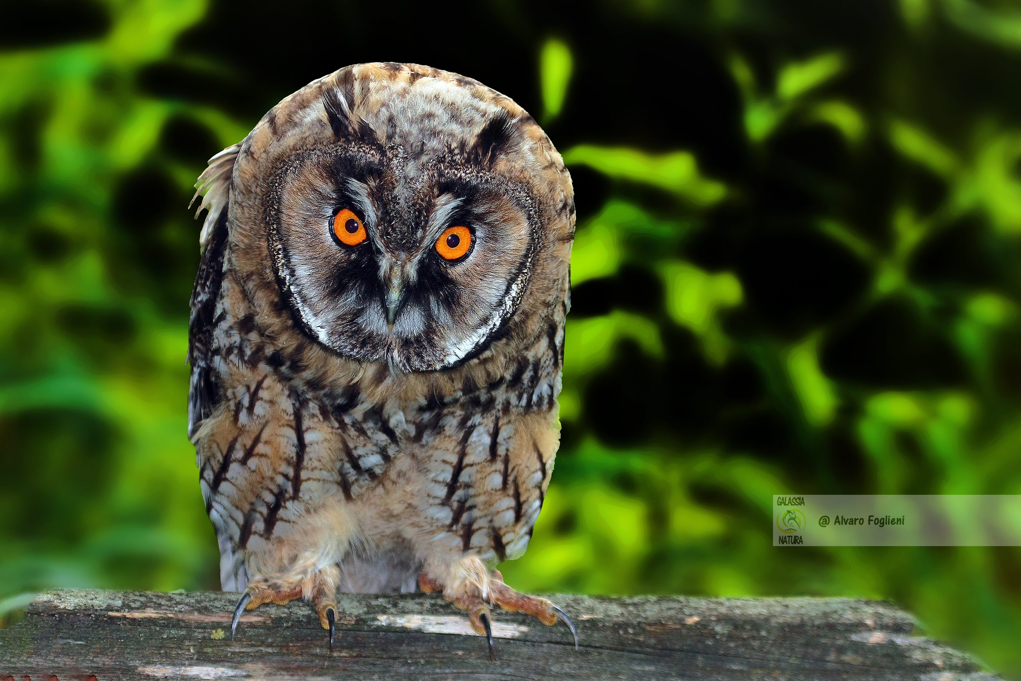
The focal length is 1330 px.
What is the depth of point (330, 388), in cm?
53.6
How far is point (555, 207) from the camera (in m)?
0.530
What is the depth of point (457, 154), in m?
0.489
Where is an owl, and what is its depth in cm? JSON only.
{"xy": [381, 341], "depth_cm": 52.2}
